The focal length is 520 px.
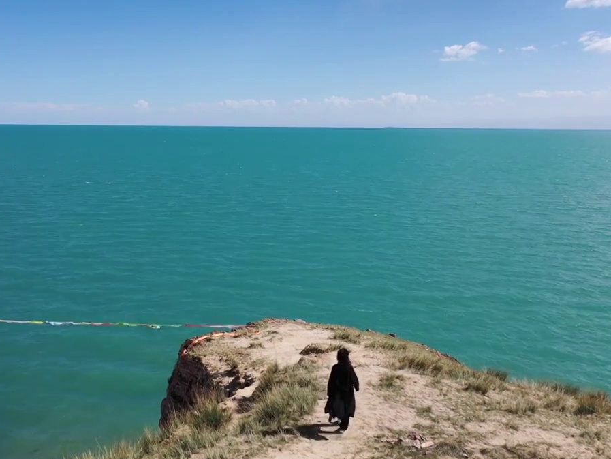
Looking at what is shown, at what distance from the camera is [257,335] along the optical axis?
702 inches

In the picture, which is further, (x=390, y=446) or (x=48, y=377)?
(x=48, y=377)

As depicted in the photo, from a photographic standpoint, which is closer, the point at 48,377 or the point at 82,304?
the point at 48,377

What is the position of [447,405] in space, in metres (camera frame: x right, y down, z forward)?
(3.40, 4.24, 12.97)

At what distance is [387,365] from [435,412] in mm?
2831

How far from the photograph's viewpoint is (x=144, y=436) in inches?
466

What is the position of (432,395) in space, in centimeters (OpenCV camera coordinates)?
(314, 416, 1345)

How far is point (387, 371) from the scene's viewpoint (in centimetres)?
1489

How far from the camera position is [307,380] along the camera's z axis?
13533mm

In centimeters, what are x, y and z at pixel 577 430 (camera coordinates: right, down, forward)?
(601, 447, 1224)

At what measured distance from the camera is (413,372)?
587 inches

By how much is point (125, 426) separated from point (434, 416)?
13807 mm

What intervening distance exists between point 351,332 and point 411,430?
700 centimetres

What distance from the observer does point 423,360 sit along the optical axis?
15.3 m

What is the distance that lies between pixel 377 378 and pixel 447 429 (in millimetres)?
2799

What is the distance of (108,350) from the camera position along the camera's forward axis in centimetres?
2659

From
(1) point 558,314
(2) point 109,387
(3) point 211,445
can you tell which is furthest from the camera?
(1) point 558,314

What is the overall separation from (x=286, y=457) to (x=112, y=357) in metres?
18.4

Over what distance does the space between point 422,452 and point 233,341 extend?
7.91m

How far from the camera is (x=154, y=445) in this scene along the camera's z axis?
36.4ft

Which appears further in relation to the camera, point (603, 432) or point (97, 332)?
point (97, 332)

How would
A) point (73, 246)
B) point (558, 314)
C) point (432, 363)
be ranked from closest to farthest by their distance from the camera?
1. point (432, 363)
2. point (558, 314)
3. point (73, 246)

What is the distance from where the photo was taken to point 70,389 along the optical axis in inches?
904
